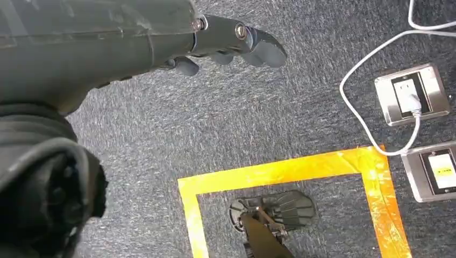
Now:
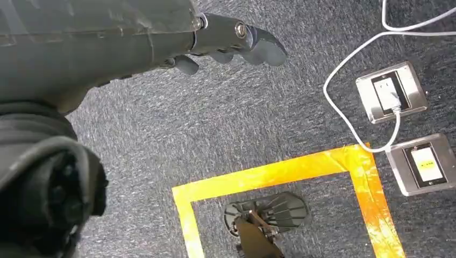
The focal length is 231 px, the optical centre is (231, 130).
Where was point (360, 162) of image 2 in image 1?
[373, 164]
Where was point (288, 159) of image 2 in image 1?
[298, 158]
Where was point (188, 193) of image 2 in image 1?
[194, 185]
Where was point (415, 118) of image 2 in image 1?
[435, 122]
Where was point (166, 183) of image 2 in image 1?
[172, 174]
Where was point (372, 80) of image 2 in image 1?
[392, 81]
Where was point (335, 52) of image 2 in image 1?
[354, 49]
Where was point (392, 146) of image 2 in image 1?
[409, 150]
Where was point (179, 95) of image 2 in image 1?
[189, 86]
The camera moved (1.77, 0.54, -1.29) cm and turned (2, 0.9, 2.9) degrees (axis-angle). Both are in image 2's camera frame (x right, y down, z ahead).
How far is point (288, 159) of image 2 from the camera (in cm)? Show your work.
In image 1: (298, 158)
Lens distortion: small
Corrected for the turn = (298, 158) rotated by (-2, -0.9, -2.9) degrees = (296, 163)
Shift in x = 296 - 288 = 8 px, too small to triangulate
Estimated depth: about 59.2 cm
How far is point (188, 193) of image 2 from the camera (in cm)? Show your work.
In image 1: (194, 185)
Lens distortion: small
Corrected for the turn = (194, 185) rotated by (-2, -0.9, -2.9) degrees = (193, 196)
Shift in x = 193 - 188 = 5 px, too small to triangulate
Estimated depth: about 70.6 cm
